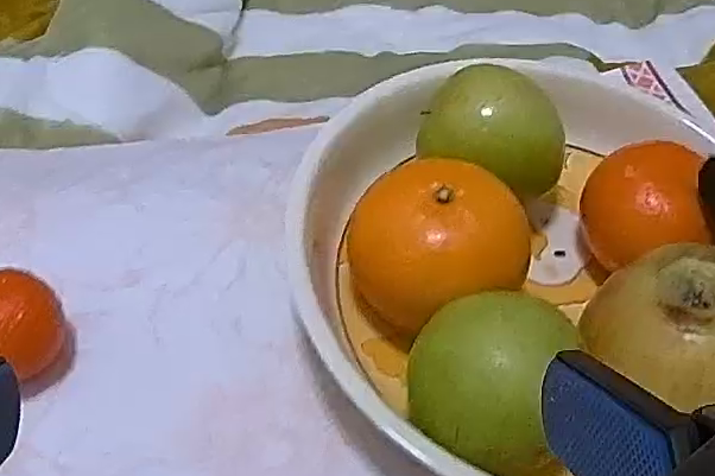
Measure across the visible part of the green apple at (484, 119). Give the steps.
Physical size ≈ 5.1 cm
Opposite edges: (434, 98), (563, 152)
Size in pixels = sqrt((563 - 434)^2 + (152 - 98)^2) = 140 px
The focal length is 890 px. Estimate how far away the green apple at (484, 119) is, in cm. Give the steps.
Depth = focal length * physical size / size in pixels = 890 * 5.1 / 140 = 32.4 cm
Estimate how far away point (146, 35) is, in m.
0.635
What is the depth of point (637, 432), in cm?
10.7
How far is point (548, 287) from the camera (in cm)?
30.9
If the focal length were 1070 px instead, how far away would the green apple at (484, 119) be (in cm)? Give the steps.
Depth = focal length * physical size / size in pixels = 1070 * 5.1 / 140 = 39.0 cm
